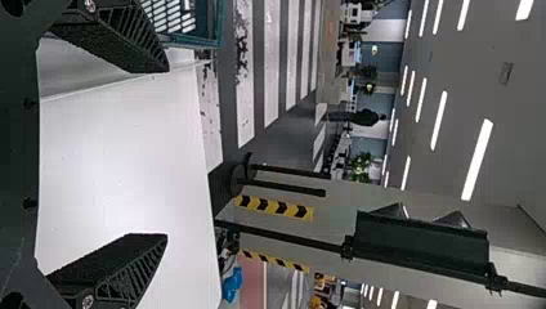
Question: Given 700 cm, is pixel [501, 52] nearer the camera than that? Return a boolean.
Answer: True

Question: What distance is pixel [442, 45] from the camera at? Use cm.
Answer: Pixel [442, 45] sits about 641.9 cm away.

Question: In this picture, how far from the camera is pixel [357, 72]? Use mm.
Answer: I'd say 14173 mm.

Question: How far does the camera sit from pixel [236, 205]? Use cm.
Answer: It's roughly 283.3 cm from the lens.

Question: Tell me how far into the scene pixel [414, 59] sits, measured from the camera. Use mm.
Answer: 10143 mm from the camera.

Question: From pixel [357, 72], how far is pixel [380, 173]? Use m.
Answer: About 5.317 m apart.

